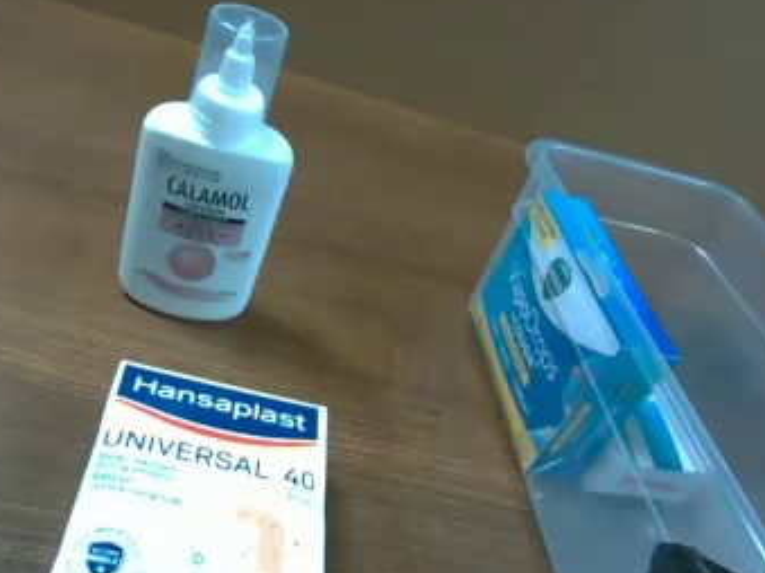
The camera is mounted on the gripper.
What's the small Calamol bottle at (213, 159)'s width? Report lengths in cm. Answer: Around 6.0 cm
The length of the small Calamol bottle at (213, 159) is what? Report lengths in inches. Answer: Around 5.4 in
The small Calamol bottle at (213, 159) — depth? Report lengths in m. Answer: Around 0.287 m
